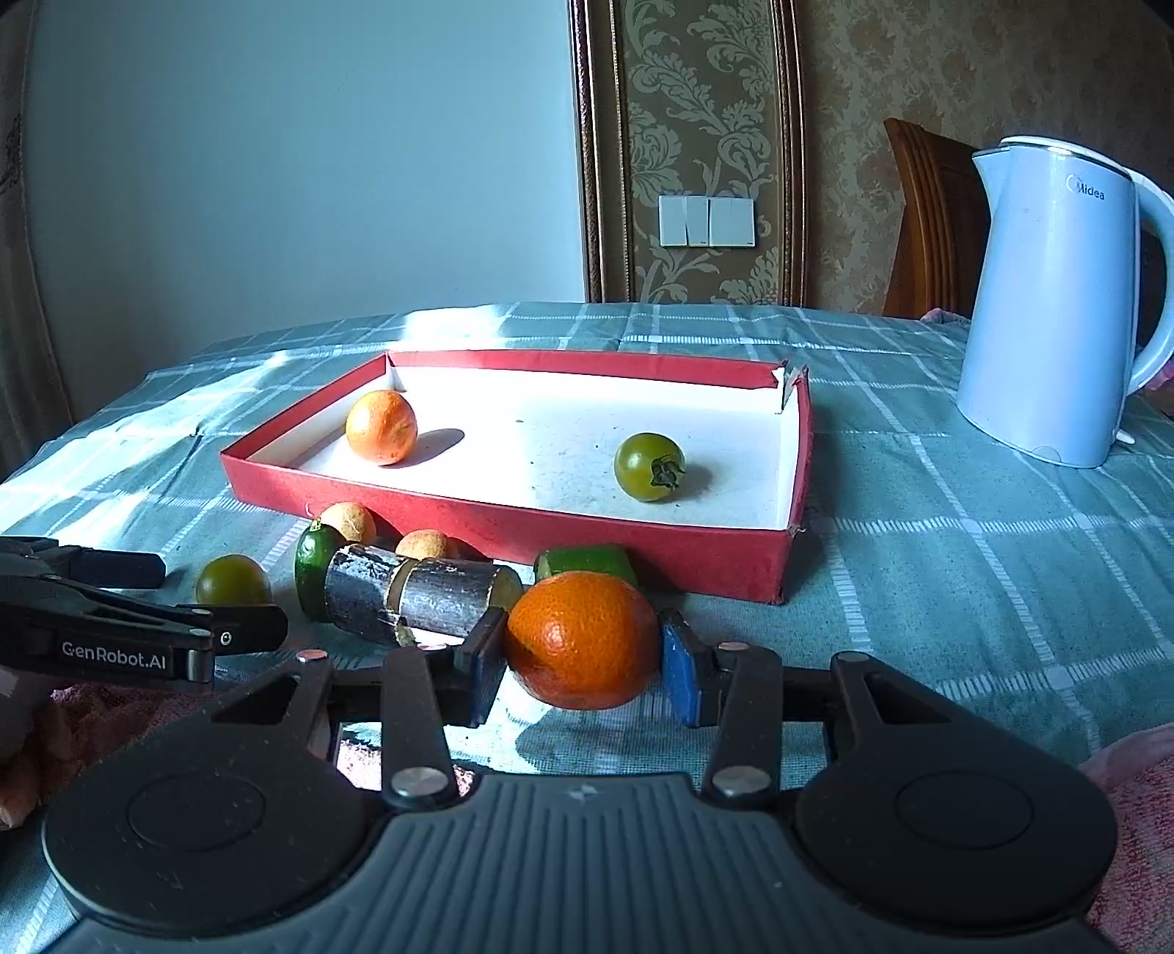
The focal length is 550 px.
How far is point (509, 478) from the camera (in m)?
0.30
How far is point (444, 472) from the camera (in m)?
0.31
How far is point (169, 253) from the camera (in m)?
0.80
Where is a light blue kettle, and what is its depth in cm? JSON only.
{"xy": [1033, 385], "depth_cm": 28.4}
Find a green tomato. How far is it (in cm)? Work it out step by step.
Position in the image: (650, 465)
Edges: (638, 499), (659, 434)
Span in the image = sqrt((659 - 638)^2 + (499 - 434)^2) = 68 px
Real span ≈ 3.3 cm
Depth = focal length * real span / span in the image = 550 * 3.3 / 68 = 26.7 cm
